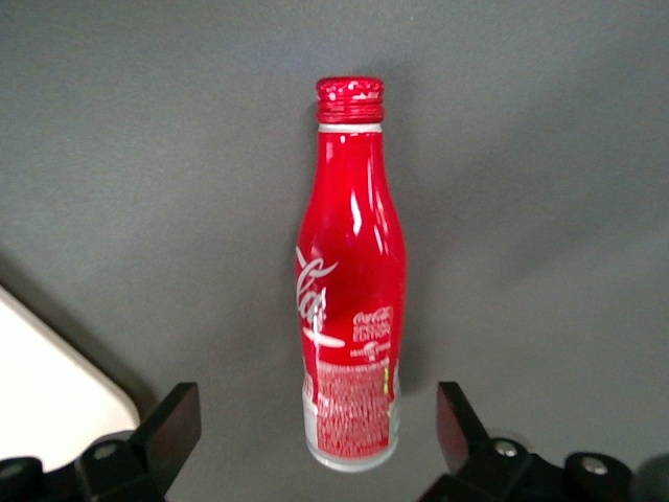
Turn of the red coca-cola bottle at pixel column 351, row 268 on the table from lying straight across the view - 88 degrees
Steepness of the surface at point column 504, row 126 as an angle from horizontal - 0 degrees
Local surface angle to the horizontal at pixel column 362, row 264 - 16 degrees
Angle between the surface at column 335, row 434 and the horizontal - 23 degrees
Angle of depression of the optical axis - 71 degrees
